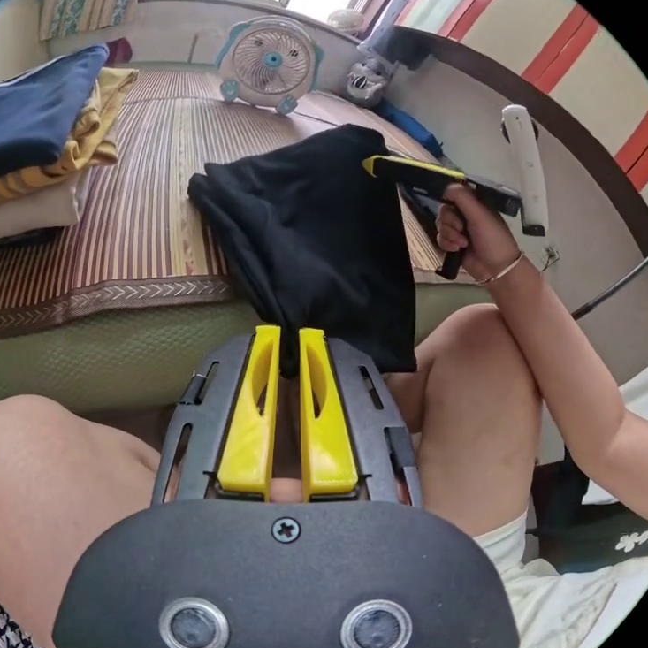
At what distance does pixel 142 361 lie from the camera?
0.806 ft

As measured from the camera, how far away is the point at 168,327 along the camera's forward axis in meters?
0.259

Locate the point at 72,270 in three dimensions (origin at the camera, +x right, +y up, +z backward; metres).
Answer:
(-0.311, 0.077, -0.208)

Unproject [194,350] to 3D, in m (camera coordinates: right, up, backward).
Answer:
(-0.160, -0.032, -0.283)

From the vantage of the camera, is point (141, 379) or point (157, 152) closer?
point (141, 379)

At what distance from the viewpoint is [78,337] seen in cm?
19.8

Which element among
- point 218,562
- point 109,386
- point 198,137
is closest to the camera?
point 218,562

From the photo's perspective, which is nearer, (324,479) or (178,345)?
(324,479)

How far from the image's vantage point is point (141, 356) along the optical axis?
244 millimetres

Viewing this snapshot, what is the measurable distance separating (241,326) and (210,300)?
0.052m

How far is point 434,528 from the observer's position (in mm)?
46

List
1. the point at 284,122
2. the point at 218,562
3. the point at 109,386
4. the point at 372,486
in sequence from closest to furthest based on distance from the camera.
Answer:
the point at 218,562 < the point at 372,486 < the point at 109,386 < the point at 284,122

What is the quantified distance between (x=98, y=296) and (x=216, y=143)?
43.6cm

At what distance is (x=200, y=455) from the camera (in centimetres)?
6.0

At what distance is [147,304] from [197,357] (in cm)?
9.1

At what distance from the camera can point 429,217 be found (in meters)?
0.603

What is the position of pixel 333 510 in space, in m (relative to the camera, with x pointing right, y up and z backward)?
(0.004, -0.043, -0.048)

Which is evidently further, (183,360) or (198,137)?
(198,137)

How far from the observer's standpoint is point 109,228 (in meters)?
0.248

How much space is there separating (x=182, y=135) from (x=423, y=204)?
0.614 metres

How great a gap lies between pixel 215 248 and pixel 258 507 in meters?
0.330

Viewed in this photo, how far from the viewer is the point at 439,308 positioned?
0.579 meters

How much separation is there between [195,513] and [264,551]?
1.8cm
